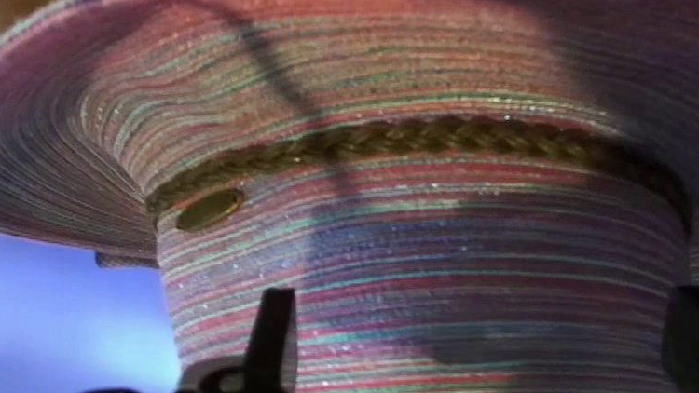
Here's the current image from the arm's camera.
Is pixel 427,237 or pixel 37,360 the nearer one?
=> Pixel 427,237 is closer to the camera.
distance from camera to pixel 486,168?
=> Close to 177 millimetres.
Which of pixel 265,316 and pixel 497,257 is at the greater distance from the camera?
=> The more distant is pixel 497,257.
Let me know the depth of pixel 677,303.
=> Roughly 154 millimetres.
Pixel 266,304 — depth?
=> Pixel 266,304 sits about 145 millimetres away.
